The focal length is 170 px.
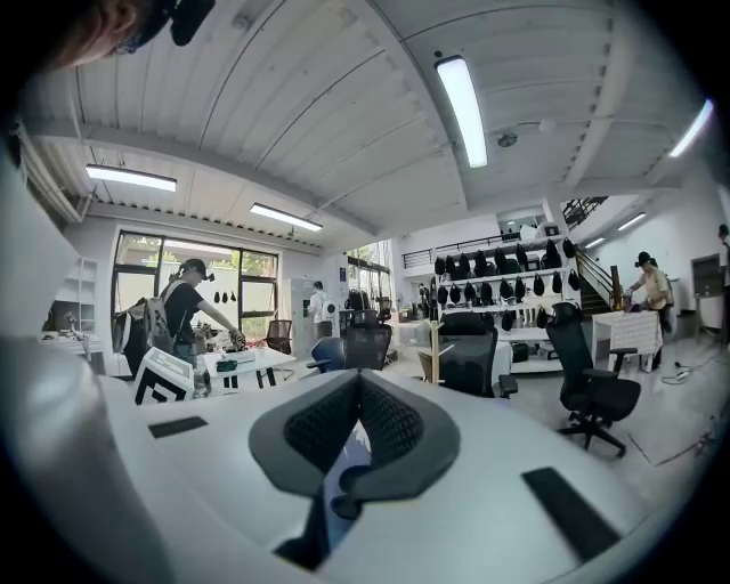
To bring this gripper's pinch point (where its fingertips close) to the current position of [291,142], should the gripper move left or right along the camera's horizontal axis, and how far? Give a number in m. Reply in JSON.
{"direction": "left", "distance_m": 0.736}

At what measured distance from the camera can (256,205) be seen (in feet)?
6.277

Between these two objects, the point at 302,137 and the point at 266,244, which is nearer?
the point at 302,137

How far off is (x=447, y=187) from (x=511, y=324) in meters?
2.151

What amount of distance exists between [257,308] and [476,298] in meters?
4.389

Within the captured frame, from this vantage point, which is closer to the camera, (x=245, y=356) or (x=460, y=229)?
(x=245, y=356)

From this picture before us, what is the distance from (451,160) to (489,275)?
156.4 cm

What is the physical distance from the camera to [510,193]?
214.8 centimetres

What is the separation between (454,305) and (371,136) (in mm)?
2425

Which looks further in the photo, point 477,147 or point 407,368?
point 407,368

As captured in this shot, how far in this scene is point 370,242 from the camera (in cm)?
384.3

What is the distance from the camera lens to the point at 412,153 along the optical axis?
1670mm

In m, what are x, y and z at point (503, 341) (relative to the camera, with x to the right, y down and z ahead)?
(1.776, 0.672, 1.769)

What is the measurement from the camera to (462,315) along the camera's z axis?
1202 millimetres

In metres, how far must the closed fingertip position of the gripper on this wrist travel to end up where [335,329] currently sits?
4.495

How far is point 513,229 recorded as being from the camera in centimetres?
570.7

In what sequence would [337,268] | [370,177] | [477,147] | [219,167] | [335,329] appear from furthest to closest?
1. [337,268]
2. [335,329]
3. [370,177]
4. [219,167]
5. [477,147]

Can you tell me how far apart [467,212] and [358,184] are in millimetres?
1968

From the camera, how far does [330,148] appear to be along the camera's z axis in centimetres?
157.8

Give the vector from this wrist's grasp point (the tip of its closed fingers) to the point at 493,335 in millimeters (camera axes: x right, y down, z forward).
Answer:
(950, 291, 942)

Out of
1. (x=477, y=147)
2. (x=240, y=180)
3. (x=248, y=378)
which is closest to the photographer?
(x=477, y=147)

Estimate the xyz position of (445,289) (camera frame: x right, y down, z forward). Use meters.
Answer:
(1.192, 0.011, 2.343)

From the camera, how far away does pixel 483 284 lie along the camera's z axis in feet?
6.701

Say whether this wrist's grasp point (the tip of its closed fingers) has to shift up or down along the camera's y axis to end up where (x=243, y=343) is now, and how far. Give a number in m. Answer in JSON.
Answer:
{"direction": "down", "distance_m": 0.468}

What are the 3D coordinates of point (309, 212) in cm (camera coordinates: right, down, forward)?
(-92.6, -132.4, 280.4)

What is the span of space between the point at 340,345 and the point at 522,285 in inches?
95.86

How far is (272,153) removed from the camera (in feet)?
4.935
